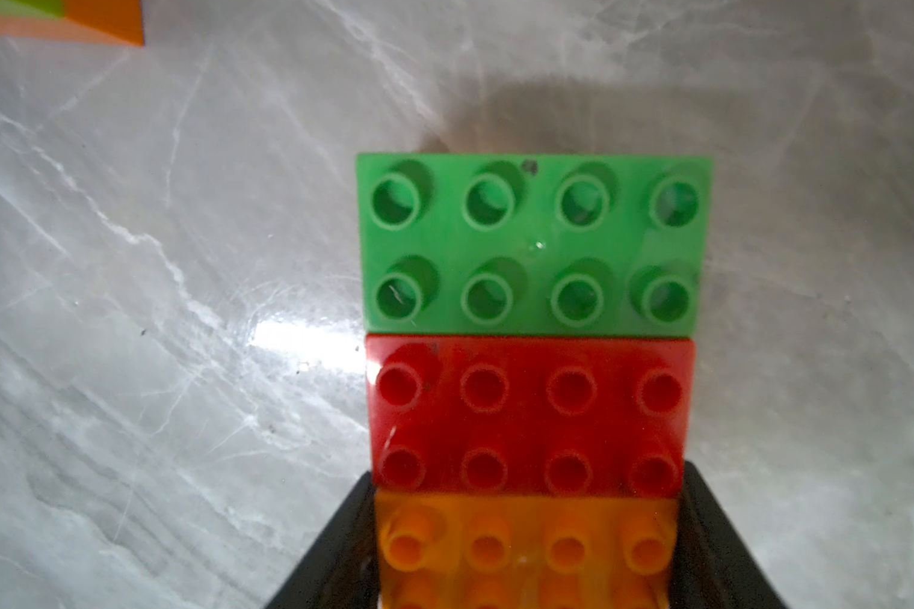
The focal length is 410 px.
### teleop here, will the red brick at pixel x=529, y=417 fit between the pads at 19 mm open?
no

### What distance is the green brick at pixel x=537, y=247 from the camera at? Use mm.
72 mm

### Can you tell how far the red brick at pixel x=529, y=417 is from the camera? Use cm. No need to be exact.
8 cm

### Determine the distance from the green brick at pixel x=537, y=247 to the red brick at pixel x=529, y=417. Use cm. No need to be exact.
3 cm

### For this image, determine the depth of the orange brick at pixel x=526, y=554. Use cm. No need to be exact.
8 cm

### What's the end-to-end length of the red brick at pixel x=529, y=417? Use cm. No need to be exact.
6 cm

